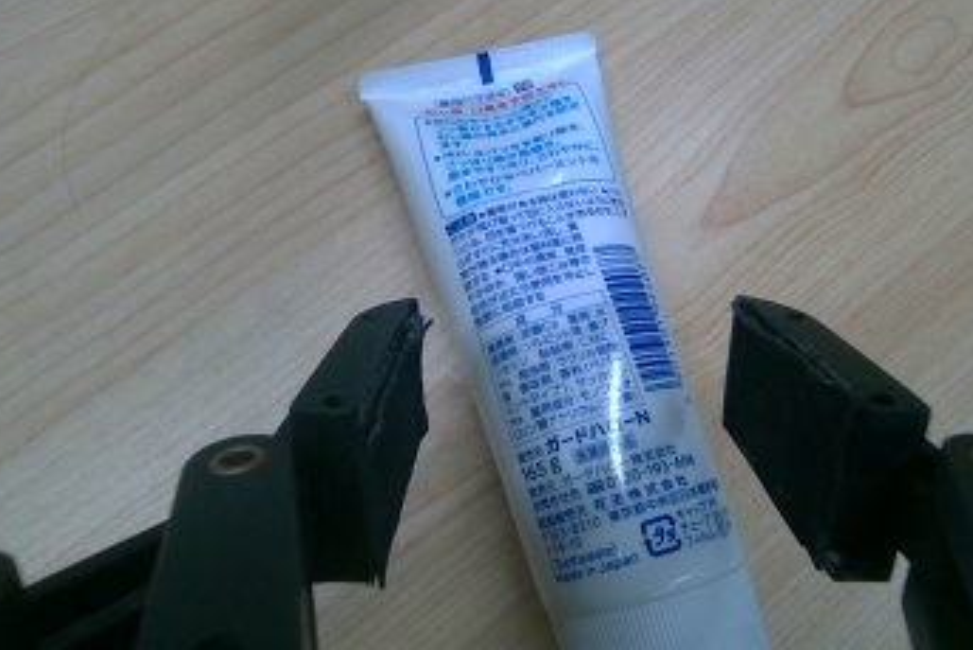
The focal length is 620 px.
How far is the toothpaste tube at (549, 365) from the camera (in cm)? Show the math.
True size ~ 4.0 cm
Edges: (476, 388), (666, 331)
Size in the image = sqrt((666 - 476)**2 + (388 - 331)**2) = 198 px
Depth = focal length * true size / size in the image = 620 * 4.0 / 198 = 12.5 cm
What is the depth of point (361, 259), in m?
0.153
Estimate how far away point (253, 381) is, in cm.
14.4
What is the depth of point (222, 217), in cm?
15.3
